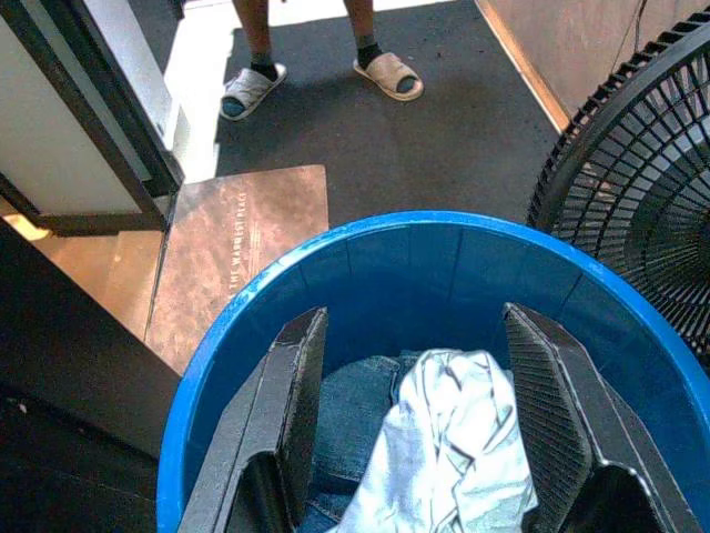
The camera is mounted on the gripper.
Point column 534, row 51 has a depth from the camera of 118.9 cm.
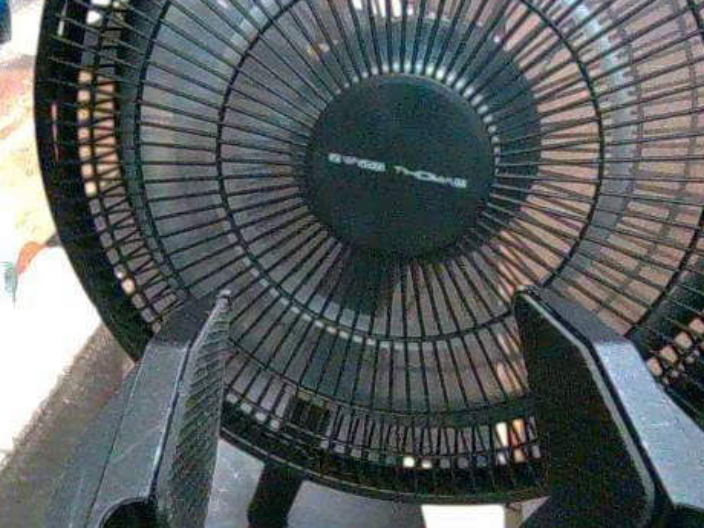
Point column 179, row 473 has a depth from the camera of 7.8 cm.
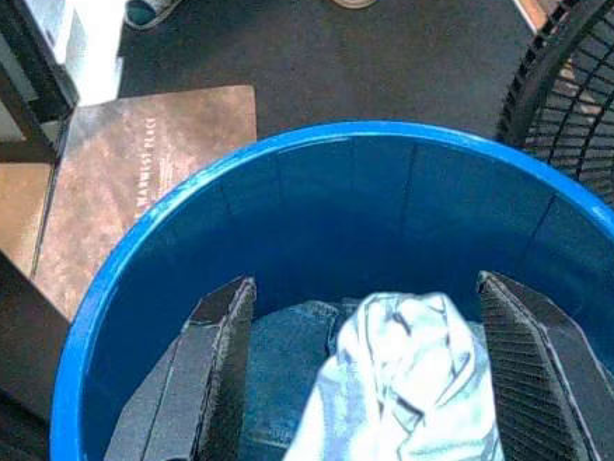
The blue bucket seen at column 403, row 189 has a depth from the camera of 38.8 cm.
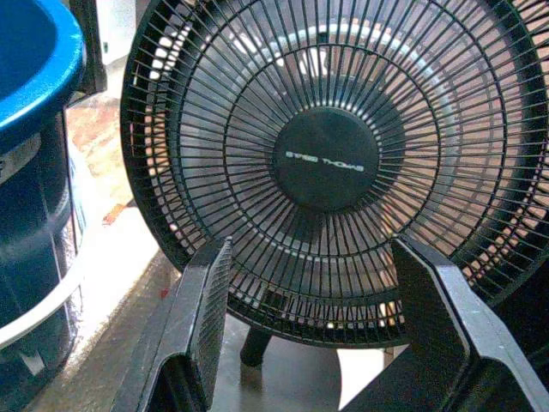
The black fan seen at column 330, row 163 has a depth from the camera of 27.4 cm.
